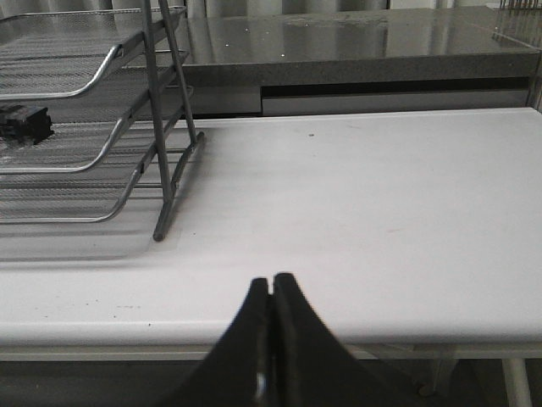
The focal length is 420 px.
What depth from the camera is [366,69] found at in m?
0.688

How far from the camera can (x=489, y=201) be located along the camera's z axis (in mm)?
474

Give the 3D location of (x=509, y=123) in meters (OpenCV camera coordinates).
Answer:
(0.381, -0.111, 0.665)

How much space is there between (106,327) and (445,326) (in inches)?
10.60

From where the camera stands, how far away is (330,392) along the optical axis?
6.3 centimetres

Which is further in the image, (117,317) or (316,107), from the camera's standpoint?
(316,107)

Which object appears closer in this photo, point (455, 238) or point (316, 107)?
point (455, 238)

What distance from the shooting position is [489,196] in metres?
0.484

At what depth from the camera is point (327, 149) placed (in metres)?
0.611

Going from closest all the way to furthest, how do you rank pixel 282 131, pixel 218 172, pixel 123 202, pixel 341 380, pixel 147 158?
pixel 341 380
pixel 123 202
pixel 147 158
pixel 218 172
pixel 282 131

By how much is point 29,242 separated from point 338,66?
51.2 centimetres

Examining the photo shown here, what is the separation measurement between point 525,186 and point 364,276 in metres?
0.265

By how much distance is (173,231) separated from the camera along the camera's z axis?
44.9 cm

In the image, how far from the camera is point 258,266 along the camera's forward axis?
393mm

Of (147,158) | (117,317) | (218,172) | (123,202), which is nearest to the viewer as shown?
(117,317)

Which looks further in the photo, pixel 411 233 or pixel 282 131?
pixel 282 131

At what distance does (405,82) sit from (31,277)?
2.008ft

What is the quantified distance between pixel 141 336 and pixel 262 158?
319 millimetres

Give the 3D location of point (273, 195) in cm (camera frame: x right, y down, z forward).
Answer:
(0.7, 0.2, 50.7)

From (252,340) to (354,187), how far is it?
1.474 ft

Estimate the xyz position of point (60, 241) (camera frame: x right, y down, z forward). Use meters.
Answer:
(-0.218, 0.050, 0.442)

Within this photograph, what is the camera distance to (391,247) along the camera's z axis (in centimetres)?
40.9

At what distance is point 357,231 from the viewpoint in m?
0.435
